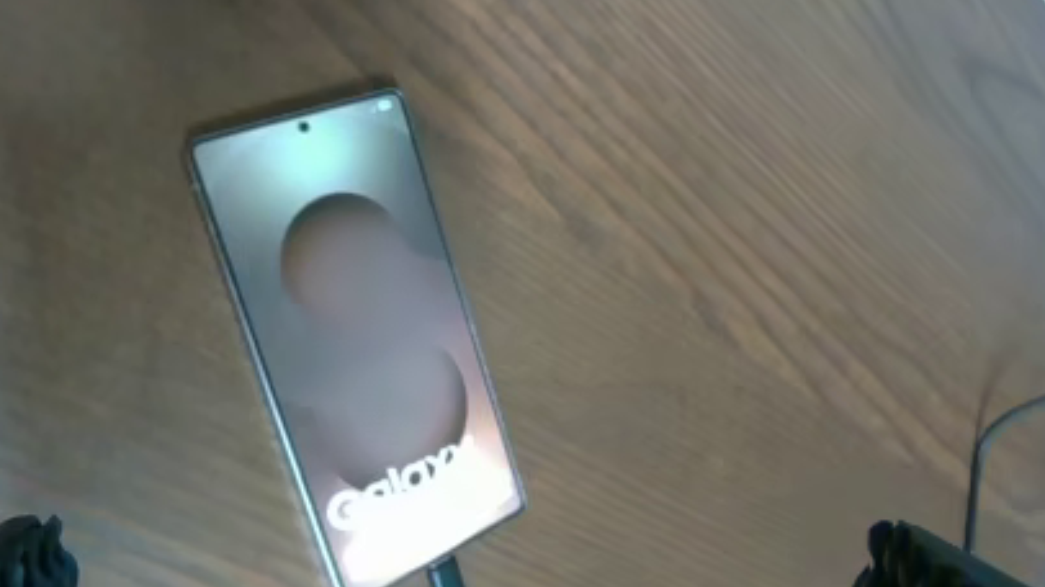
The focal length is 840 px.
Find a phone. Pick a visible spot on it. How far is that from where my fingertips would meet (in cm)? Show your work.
Where the fingertips would meet: at (475, 570), depth ≈ 9.5 cm
Phone: at (312, 191), depth ≈ 27.3 cm
Forward = object depth − fingertip depth = 27.3 − 9.5 = 17.8 cm
Right of the fingertips ≈ -5.5 cm
Down from the fingertips ≈ -6.0 cm
Distance = √(forward² + right² + down²) = √(17.8² + (-5.5)² + (-6.0)²) = 19.6 cm
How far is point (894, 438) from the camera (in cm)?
46.6
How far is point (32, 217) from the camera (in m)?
0.24
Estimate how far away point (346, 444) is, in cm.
27.8
